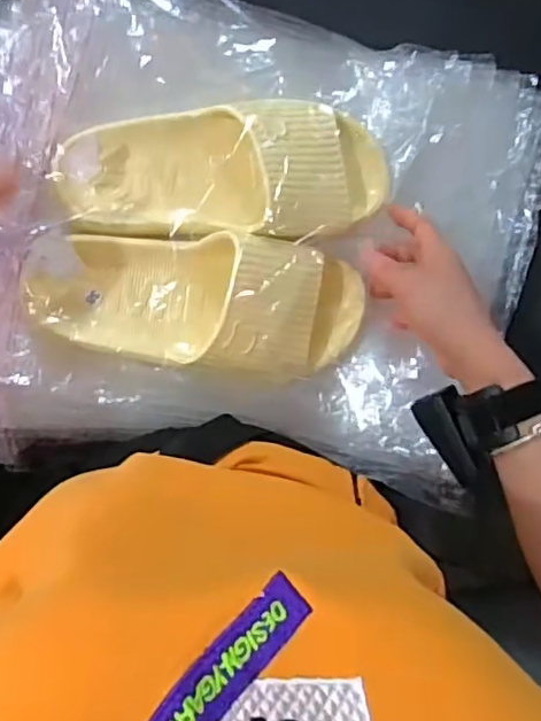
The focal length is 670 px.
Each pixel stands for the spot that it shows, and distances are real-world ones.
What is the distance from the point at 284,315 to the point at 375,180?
0.438 ft

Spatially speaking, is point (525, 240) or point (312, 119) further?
point (525, 240)

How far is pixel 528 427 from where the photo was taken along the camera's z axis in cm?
40.3

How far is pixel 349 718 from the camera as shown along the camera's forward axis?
0.618 ft

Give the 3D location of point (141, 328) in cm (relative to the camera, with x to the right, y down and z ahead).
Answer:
(-9.3, -2.3, 47.6)

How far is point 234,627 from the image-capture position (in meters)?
0.198

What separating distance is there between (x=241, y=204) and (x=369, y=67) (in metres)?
0.156

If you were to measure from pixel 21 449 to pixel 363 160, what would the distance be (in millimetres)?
356

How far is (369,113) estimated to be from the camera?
51.3 cm

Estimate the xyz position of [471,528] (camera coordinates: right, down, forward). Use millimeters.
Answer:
(140, 117, 481)

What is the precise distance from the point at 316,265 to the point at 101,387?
178mm

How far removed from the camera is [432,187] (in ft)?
1.736

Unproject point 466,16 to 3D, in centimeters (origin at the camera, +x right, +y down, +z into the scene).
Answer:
(17.1, -30.0, 57.4)

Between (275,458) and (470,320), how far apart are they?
0.506 ft

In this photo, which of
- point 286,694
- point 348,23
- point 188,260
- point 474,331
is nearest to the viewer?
point 286,694

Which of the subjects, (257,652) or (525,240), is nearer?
(257,652)

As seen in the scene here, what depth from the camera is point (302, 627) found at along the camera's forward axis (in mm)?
203

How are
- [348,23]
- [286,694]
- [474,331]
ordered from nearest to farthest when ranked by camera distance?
[286,694] < [474,331] < [348,23]

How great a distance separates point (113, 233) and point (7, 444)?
0.191 meters

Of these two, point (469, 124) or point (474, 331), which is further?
point (469, 124)

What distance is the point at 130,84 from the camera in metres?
0.466

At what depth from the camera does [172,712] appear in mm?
177

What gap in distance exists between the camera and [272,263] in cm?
46.0
